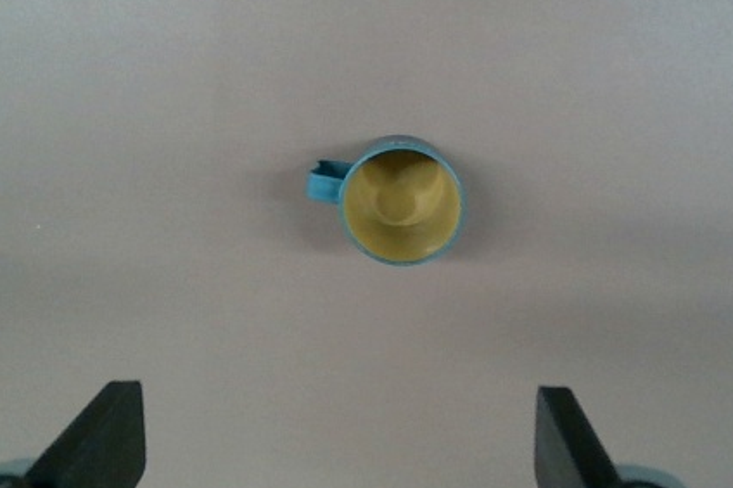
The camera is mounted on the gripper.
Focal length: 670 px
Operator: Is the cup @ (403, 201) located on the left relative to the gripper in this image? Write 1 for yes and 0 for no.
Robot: 0
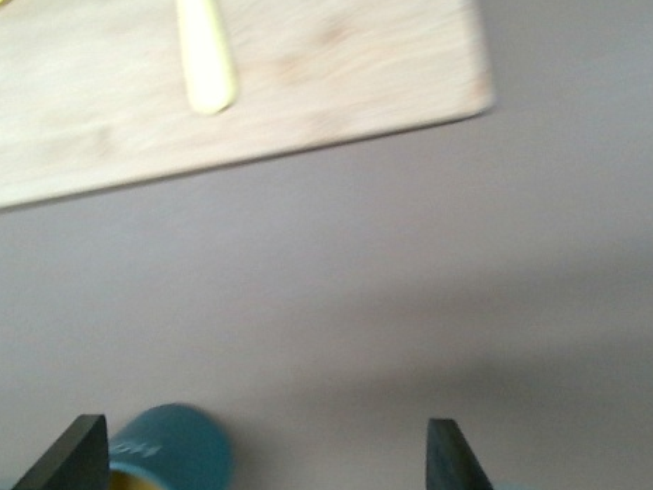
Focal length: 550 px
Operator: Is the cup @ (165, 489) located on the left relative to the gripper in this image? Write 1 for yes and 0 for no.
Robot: 1
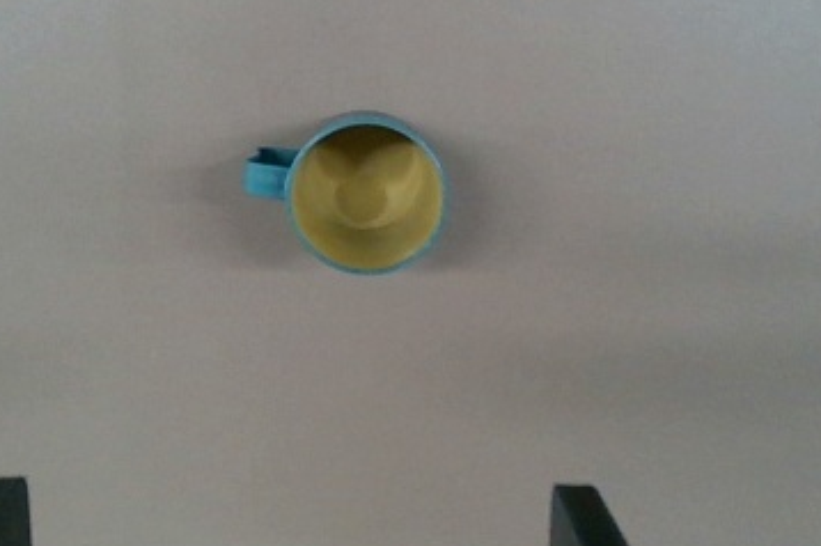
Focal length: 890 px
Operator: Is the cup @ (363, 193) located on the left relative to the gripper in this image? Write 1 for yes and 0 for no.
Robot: 0
